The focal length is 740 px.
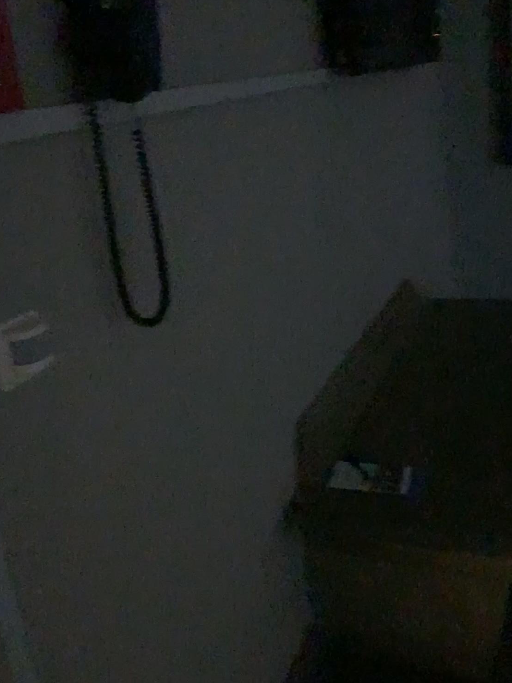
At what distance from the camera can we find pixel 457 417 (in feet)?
6.78

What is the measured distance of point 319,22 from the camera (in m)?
2.02

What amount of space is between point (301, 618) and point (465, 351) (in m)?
1.06

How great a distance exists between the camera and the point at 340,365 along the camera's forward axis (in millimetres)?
2307

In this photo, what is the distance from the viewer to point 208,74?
1426 millimetres

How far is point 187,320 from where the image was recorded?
4.42 ft

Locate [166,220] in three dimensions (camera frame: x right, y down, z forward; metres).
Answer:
(-0.15, -0.21, 1.25)

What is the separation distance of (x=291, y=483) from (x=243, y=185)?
0.76 meters

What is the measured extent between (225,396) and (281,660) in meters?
0.74

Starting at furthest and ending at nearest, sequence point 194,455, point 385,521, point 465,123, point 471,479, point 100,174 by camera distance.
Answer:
point 465,123, point 471,479, point 385,521, point 194,455, point 100,174

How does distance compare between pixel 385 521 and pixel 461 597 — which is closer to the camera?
pixel 385 521

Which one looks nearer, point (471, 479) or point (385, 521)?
point (385, 521)

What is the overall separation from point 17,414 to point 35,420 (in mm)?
24

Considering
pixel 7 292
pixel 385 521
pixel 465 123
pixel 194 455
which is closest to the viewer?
pixel 7 292

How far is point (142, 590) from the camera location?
4.03 ft

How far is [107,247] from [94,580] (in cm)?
49

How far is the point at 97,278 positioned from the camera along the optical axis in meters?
1.05

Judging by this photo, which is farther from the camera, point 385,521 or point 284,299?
point 284,299

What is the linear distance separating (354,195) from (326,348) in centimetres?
59

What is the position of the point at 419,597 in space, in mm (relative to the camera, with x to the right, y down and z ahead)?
(389, 609, 1805)

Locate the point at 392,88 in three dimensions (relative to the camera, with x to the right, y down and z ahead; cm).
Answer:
(56, -104, 300)

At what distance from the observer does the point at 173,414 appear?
4.38 feet

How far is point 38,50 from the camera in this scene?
93cm
